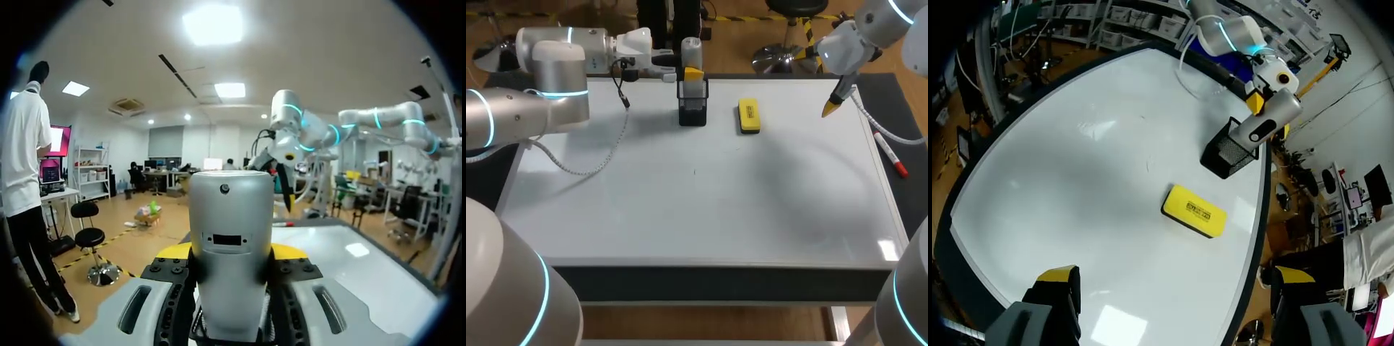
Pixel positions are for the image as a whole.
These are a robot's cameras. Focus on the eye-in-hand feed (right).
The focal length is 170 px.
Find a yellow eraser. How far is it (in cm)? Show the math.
Position in the image: (1195, 210)
Endpoints: (1187, 227), (1203, 199)
Size in pixels = sqrt((1203 - 1187)^2 + (227 - 199)^2) = 32 px
Real size: about 5.4 cm
Depth = focal length * real size / size in pixels = 170 * 5.4 / 32 = 28.7 cm
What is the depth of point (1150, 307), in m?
0.21
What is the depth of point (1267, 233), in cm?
145.5
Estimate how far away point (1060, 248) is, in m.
0.19
